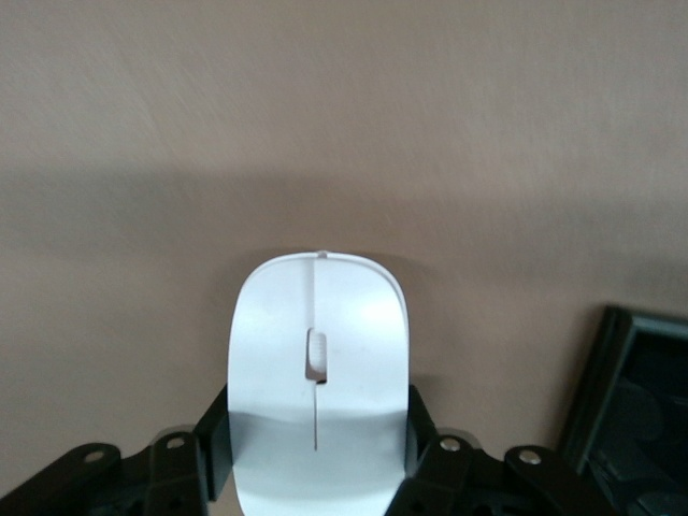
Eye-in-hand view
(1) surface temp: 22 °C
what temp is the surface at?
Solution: The surface is at 22 °C.
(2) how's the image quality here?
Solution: Dim, soft and a bit grainy
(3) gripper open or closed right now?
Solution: The jaws are apart, with one on each side of a white mouse.
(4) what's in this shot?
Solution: A white computer mouse sits between two black gripper fingers over a plain brownish surface, with a dark framed object at the lower right.
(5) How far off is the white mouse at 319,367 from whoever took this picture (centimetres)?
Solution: ~12.5 cm
